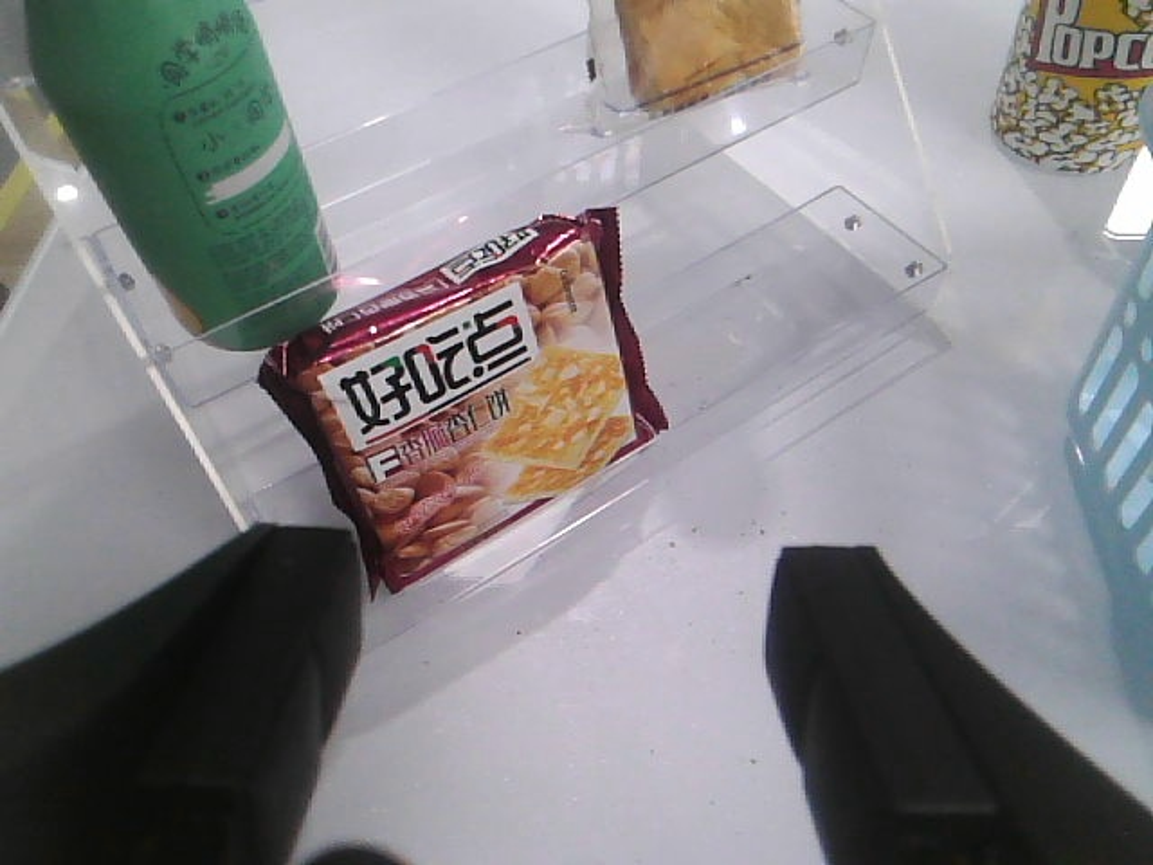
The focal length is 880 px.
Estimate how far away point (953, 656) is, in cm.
8.8
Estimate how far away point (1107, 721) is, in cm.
34.2
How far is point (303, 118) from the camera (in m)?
0.591
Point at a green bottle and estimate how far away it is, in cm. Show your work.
Location: (163, 91)
Edges: (102, 189), (288, 122)
Apparent size = √((288 - 102)² + (189 - 122)²) = 198 px
Actual size ≈ 6.2 cm
Depth = focal length × actual size / apparent size = 880 × 6.2 / 198 = 27.6 cm
